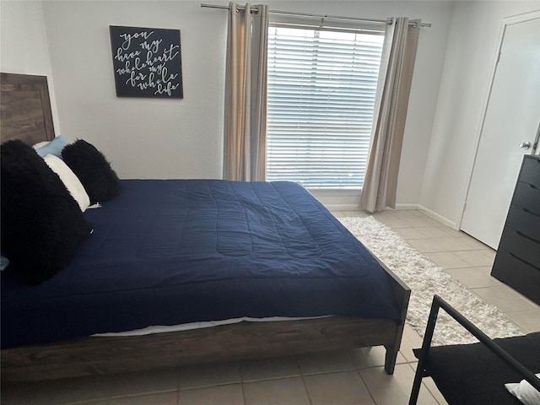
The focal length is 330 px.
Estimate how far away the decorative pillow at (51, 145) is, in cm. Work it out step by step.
Endpoints: (38, 154), (67, 143)
Actual size ~ 22.9 cm
Size in the image = sqrt((67 - 38)**2 + (154 - 143)**2) = 31 px
Distance from the camera = focal length * actual size / size in the image = 330 * 22.9 / 31 = 243.8 cm
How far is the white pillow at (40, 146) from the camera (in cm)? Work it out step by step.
Endpoints: (34, 149), (49, 141)
Actual size ~ 12.7 cm
Size in the image = sqrt((49 - 34)**2 + (149 - 141)**2) = 17 px
Distance from the camera = focal length * actual size / size in the image = 330 * 12.7 / 17 = 246.5 cm
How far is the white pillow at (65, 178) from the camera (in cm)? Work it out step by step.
Endpoints: (49, 153), (88, 206)
Actual size ~ 41.4 cm
Size in the image = sqrt((88 - 49)**2 + (206 - 153)**2) = 66 px
Distance from the camera = focal length * actual size / size in the image = 330 * 41.4 / 66 = 207.0 cm
